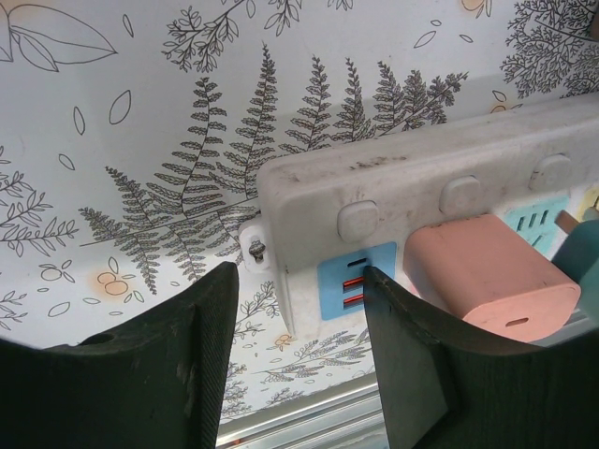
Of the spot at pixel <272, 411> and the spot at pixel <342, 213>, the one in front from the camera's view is the spot at pixel <342, 213>.
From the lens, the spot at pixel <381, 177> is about 12.6 cm away.
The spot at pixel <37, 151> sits 11.8 cm from the camera.
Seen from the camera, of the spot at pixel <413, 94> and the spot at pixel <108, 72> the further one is the spot at pixel <413, 94>.
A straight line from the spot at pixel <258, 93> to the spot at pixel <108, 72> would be 4.8 cm long.
